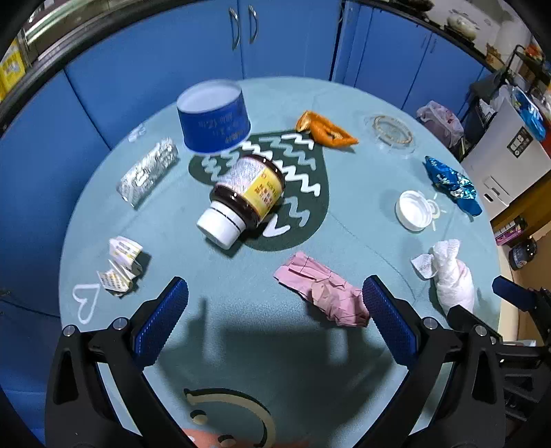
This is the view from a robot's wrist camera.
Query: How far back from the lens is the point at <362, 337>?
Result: ~13.2 centimeters.
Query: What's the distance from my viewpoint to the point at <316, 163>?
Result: ~20.6 centimeters.
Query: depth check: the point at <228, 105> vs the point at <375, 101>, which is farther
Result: The point at <375, 101>.
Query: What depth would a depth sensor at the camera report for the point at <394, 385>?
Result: ~10.9 centimeters.
